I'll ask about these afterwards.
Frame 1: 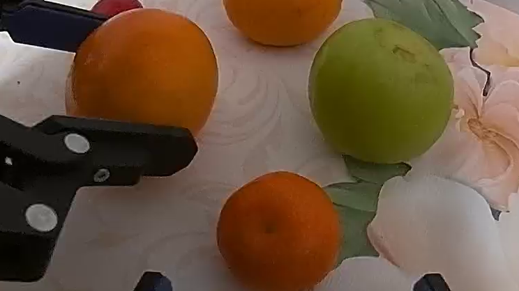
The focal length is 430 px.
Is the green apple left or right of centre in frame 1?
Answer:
Right
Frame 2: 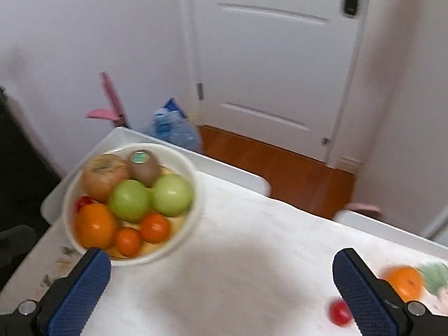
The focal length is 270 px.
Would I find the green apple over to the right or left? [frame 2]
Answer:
Left
